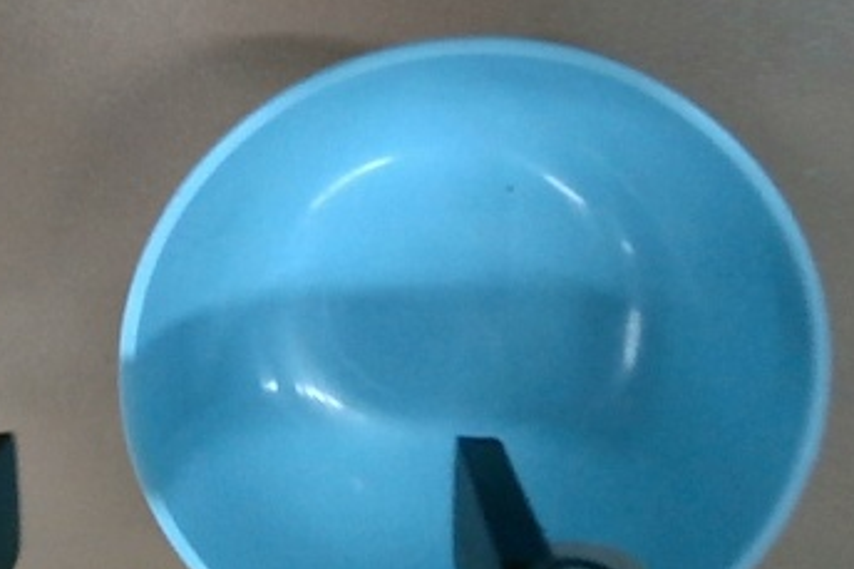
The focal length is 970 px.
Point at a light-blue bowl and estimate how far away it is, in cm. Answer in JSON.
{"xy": [485, 334], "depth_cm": 22.4}
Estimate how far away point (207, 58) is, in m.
0.23
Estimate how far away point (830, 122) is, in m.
0.23
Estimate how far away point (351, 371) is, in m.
0.23
